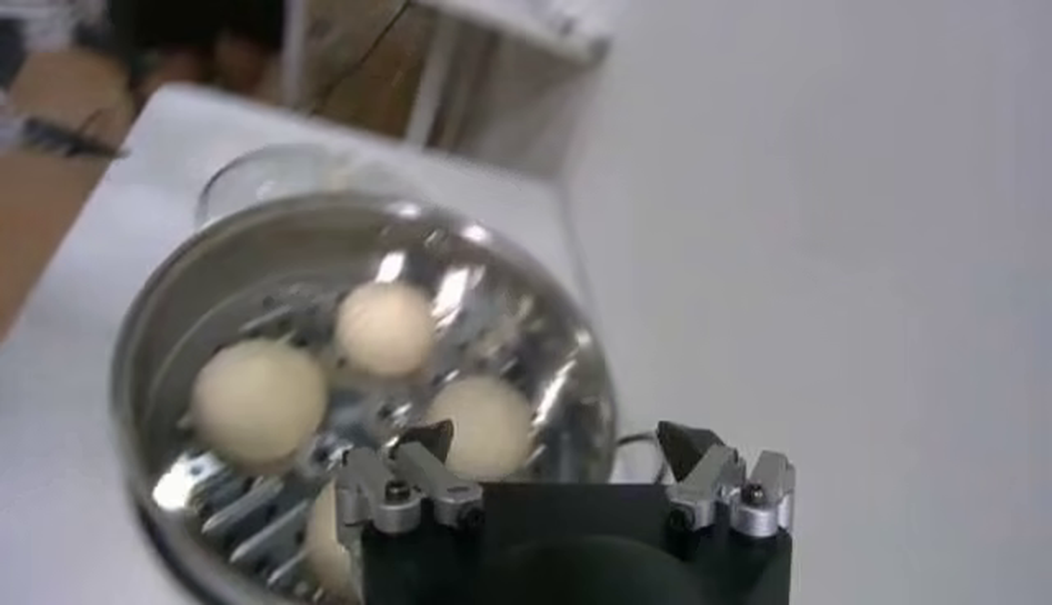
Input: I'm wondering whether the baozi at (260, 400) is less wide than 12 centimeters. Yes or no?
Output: Yes.
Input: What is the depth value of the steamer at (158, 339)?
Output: 32.1 centimeters.
